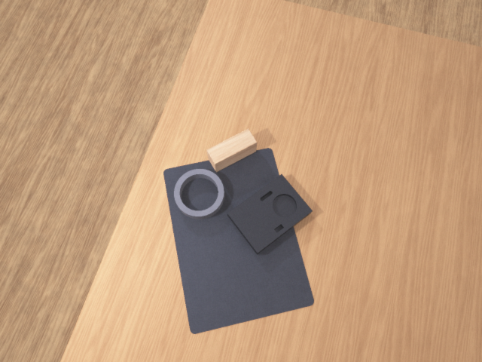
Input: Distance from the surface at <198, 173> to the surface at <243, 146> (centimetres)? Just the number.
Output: 10
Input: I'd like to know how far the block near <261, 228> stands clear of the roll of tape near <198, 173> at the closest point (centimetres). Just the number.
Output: 2
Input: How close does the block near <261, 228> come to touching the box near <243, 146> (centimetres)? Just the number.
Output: 8
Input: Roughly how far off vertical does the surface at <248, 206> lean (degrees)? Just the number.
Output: 90
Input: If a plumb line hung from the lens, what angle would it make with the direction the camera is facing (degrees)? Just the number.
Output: 19
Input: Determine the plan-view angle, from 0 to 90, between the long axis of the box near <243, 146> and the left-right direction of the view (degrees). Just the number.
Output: 30
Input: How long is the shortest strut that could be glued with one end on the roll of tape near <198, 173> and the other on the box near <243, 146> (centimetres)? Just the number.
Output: 1
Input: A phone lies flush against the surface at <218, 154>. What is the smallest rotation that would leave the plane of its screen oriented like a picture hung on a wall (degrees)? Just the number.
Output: 90
